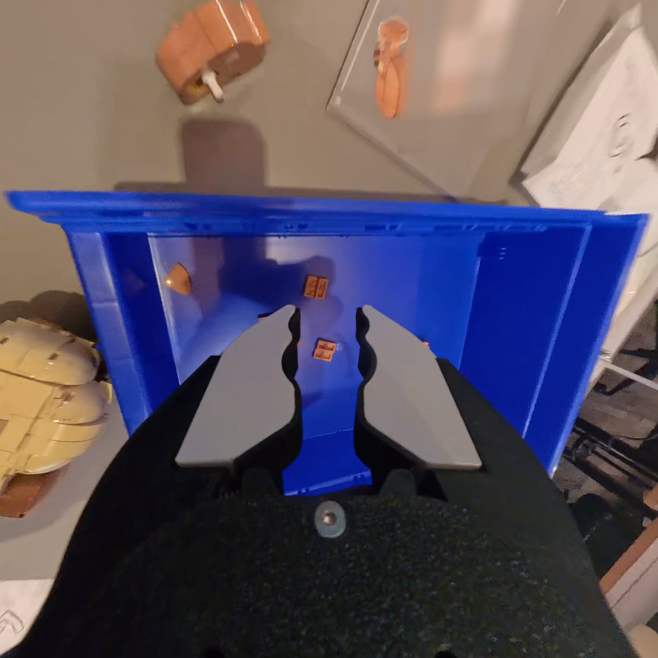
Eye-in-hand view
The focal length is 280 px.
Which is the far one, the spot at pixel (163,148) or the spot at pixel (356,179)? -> spot at pixel (356,179)
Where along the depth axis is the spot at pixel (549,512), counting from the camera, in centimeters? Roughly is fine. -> 5
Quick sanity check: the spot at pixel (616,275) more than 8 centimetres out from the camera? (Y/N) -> Y.
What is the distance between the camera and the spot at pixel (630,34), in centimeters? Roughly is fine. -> 19
